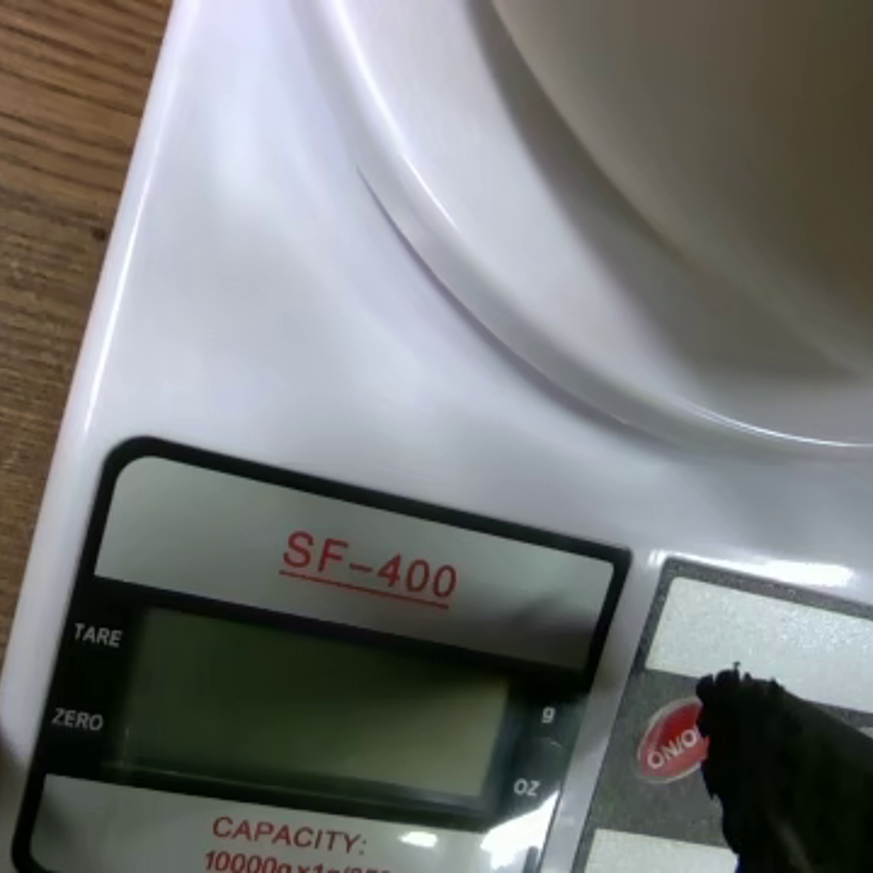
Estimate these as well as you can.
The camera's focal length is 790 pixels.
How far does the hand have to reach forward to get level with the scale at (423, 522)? about 0.013 meters
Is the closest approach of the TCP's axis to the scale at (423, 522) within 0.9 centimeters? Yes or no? no
